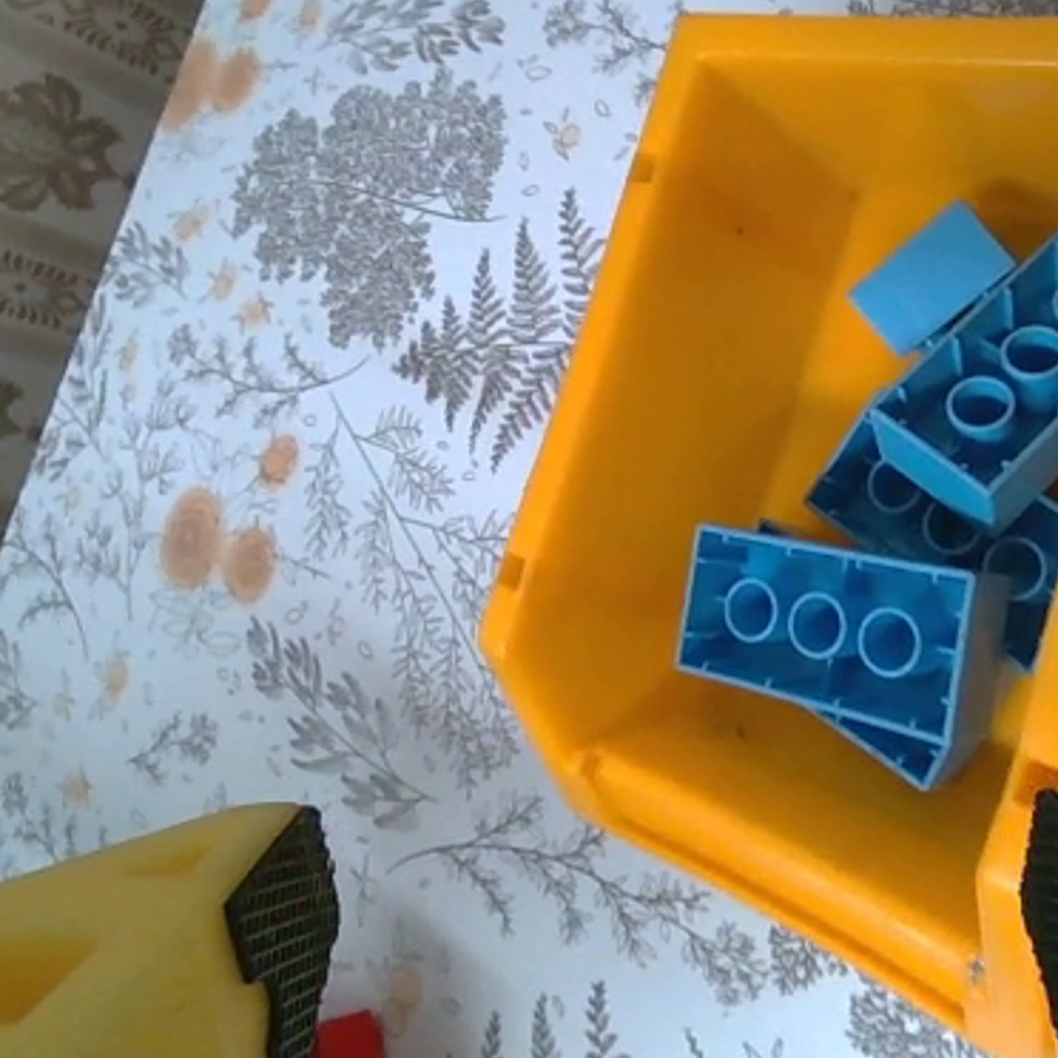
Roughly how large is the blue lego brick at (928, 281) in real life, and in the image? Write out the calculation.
True size ≈ 3.1 cm
Opposite edges: (874, 328), (989, 230)
Size in the image = √((989 − 874)² + (328 − 230)²) = 151 px
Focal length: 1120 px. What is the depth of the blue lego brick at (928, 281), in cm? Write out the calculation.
Depth = focal length × true size / size in the image = 1120 × 3.1 / 151 = 23.0 cm
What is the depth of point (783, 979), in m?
0.260
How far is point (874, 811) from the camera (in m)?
0.244
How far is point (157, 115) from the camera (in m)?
0.582
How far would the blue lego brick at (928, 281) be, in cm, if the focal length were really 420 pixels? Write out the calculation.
Depth = focal length × true size / size in the image = 420 × 3.1 / 151 = 8.6 cm
